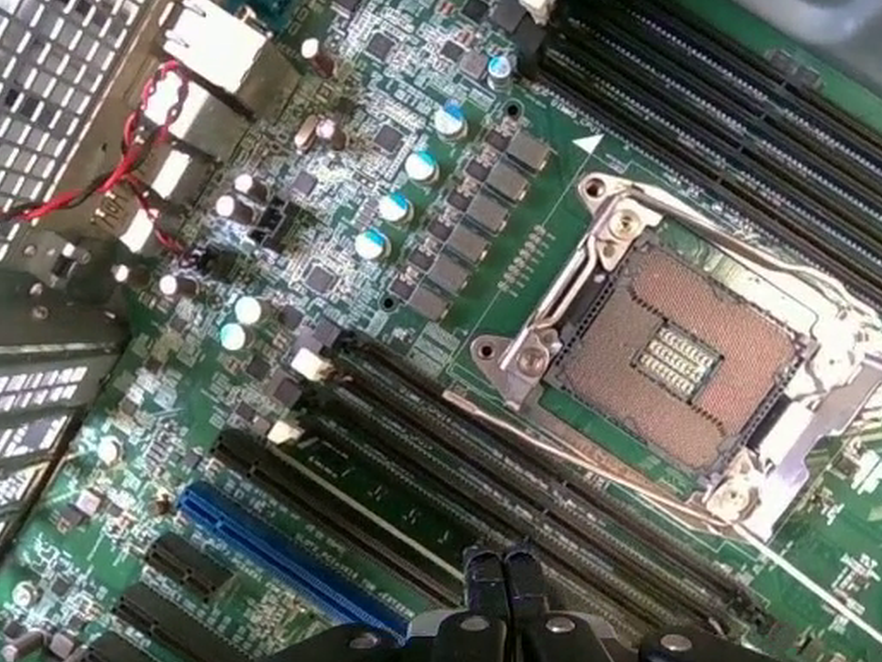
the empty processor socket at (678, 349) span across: 5.9 cm
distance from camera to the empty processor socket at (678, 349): 19.5 cm
